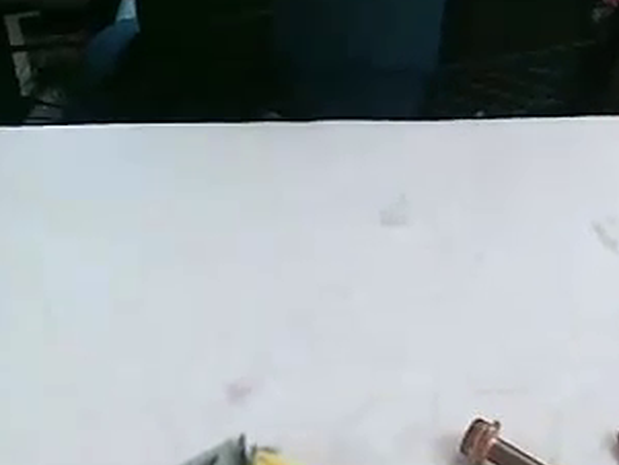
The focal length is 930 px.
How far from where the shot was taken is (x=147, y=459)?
36.0 cm

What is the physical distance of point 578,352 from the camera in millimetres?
415

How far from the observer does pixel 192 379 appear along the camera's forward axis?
1.296 ft

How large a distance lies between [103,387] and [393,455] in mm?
125

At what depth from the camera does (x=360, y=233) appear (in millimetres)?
481

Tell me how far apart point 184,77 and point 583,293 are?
39.6 centimetres

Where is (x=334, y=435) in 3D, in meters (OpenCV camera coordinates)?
(0.010, 0.082, 0.372)

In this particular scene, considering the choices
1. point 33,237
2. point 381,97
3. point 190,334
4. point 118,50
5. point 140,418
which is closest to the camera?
point 140,418

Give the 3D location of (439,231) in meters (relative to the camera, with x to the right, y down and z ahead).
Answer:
(0.068, 0.000, 0.485)

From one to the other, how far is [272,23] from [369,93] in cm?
8.1

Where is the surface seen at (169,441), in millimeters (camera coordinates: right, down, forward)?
(-56, 84, 368)

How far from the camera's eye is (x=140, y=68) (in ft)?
2.666

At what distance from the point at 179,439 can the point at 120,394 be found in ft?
0.121

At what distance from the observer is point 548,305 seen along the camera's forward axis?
441 mm

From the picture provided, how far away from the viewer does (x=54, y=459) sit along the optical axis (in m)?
0.359

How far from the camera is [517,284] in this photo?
1.481 ft

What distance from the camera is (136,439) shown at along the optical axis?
36.8 centimetres

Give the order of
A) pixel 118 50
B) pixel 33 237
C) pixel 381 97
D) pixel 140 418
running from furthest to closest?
pixel 118 50, pixel 381 97, pixel 33 237, pixel 140 418

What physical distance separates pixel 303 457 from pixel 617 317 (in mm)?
171

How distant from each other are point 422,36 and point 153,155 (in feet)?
0.634

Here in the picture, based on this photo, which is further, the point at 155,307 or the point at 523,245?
the point at 523,245

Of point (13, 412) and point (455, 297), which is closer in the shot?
point (13, 412)
